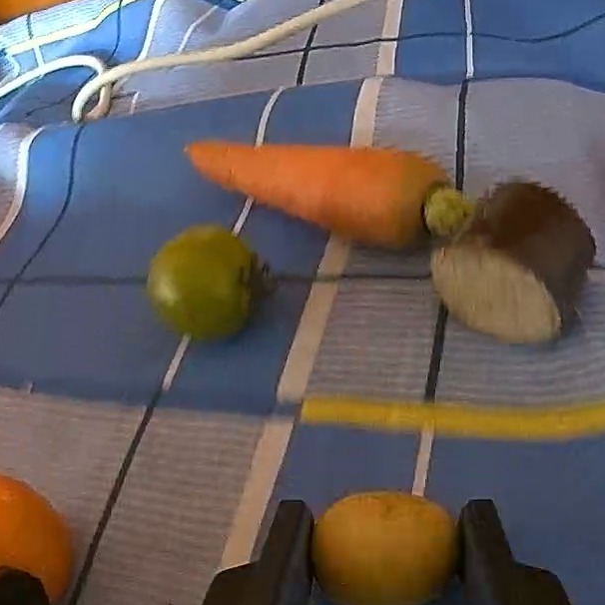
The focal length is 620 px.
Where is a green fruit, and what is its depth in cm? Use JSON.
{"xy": [205, 282], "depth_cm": 16.4}
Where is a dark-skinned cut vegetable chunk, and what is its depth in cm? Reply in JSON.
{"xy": [510, 278], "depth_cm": 14.0}
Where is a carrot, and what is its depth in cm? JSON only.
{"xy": [324, 189], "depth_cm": 18.5}
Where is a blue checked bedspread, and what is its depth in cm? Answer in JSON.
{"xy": [599, 503], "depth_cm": 12.6}
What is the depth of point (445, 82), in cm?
23.5
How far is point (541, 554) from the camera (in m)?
0.122
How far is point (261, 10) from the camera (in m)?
0.313
